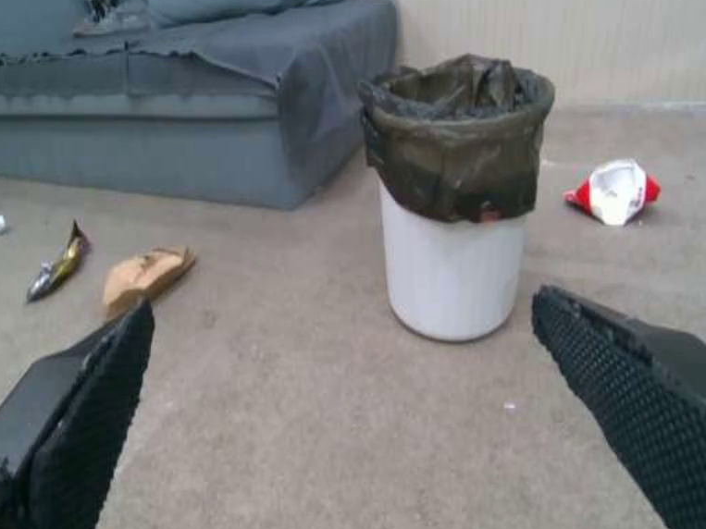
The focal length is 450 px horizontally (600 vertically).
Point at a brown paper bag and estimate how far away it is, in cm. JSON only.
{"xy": [144, 276], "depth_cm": 81.4}
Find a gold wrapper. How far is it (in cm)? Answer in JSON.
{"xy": [58, 264], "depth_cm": 90.4}
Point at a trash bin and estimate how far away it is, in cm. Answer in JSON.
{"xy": [454, 198], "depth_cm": 52.6}
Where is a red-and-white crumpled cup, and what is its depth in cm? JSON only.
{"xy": [614, 190], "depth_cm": 83.3}
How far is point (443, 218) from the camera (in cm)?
54.8
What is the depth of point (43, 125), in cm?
134.4
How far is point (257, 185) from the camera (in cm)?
106.6
